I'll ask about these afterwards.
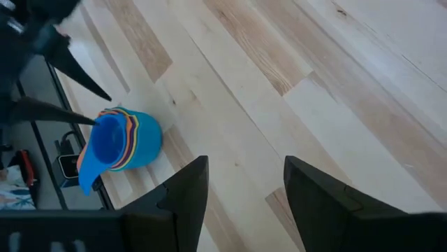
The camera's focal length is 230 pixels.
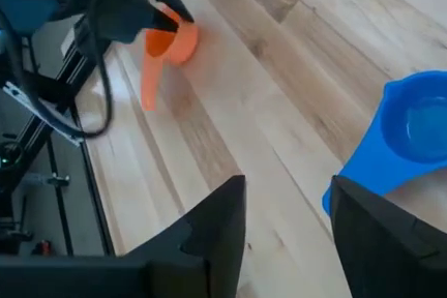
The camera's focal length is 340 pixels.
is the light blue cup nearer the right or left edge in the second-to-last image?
Left
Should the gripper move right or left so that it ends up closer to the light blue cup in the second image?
Right
